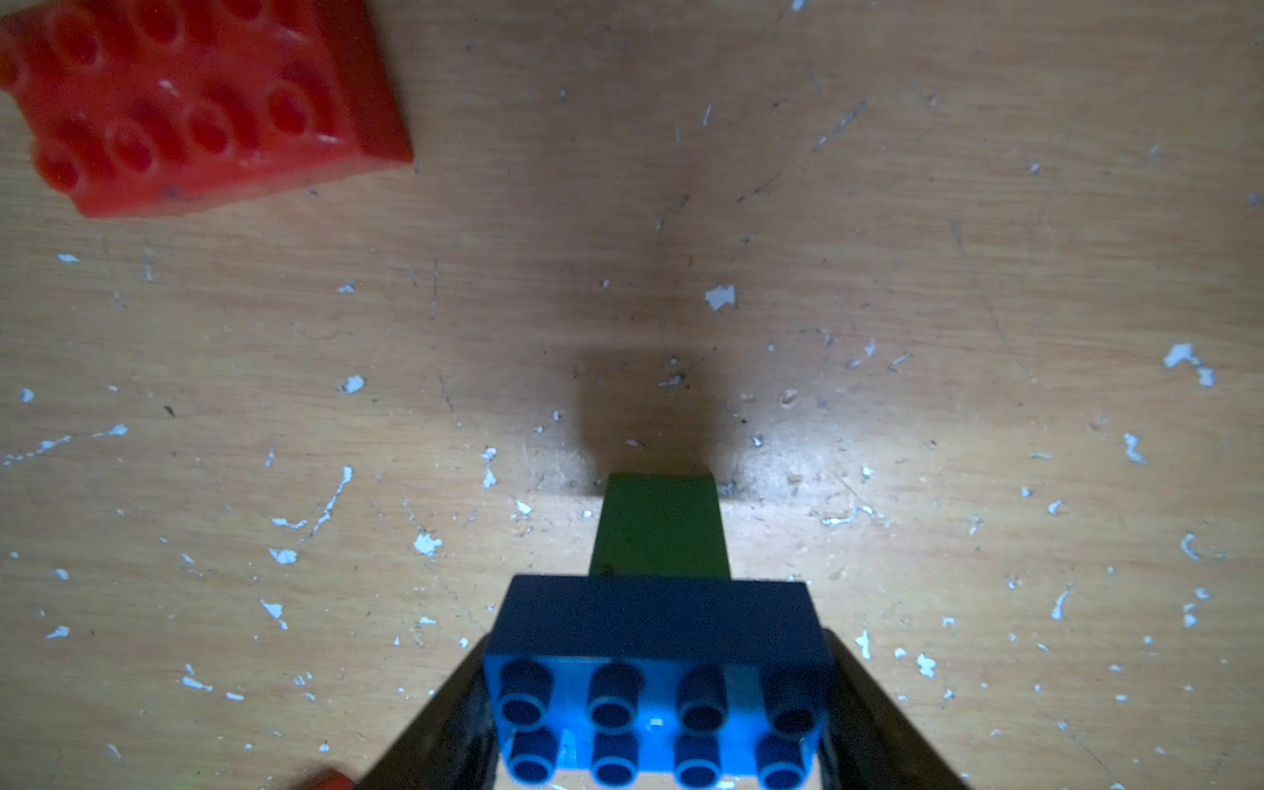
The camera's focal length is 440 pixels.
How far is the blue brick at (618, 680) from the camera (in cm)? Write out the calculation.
Actual size ≈ 6.1 cm
Opposite edges: (487, 678), (828, 685)
Apparent size = √((828 - 487)² + (685 - 678)²) = 341 px
Distance from the camera = focal length × actual size / apparent size = 440 × 6.1 / 341 = 7.9 cm
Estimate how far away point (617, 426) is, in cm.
12.2
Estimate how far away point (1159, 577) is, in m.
0.137
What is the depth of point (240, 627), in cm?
15.7
